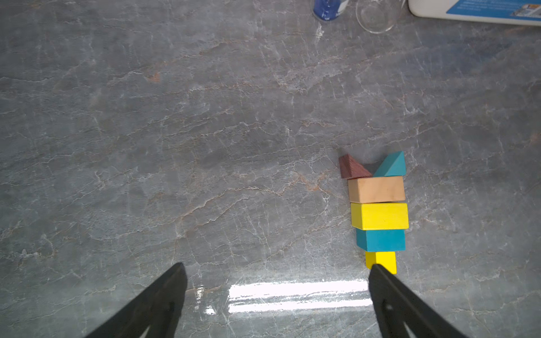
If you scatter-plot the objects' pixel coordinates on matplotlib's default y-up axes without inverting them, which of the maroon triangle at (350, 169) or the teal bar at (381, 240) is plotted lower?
the maroon triangle
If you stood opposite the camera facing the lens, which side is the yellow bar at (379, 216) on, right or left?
left
